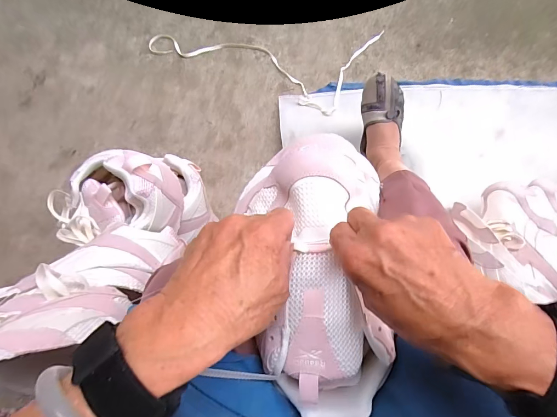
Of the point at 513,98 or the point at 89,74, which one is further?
the point at 89,74

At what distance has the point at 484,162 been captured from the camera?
0.747 m

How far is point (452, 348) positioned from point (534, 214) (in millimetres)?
557

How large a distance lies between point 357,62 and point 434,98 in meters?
0.219

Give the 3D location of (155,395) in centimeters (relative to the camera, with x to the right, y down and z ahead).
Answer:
(-6.0, 9.2, 16.7)

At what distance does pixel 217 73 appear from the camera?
87.5 centimetres

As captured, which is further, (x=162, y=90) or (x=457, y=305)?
(x=162, y=90)

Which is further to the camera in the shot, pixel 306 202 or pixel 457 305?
pixel 306 202

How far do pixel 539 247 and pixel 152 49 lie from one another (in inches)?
39.00

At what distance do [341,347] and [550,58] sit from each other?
1.022 metres

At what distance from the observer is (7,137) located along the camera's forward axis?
0.815 m

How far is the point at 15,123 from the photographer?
32.85 inches

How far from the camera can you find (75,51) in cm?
91.4

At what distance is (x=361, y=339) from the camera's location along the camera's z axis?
0.263 m

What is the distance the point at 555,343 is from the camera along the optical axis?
0.519 feet

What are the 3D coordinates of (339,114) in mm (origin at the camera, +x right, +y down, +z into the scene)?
(147, -225, 779)

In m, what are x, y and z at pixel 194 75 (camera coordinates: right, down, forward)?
(-0.213, -0.344, 0.874)

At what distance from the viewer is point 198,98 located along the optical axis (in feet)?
2.784

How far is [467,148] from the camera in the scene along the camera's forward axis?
76.4 centimetres

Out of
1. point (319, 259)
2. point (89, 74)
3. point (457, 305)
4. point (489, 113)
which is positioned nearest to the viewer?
point (457, 305)

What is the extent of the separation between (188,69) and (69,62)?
1.007 feet

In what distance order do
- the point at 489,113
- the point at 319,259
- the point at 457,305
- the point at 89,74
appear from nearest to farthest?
the point at 457,305 < the point at 319,259 < the point at 489,113 < the point at 89,74

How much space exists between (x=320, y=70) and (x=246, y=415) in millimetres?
801
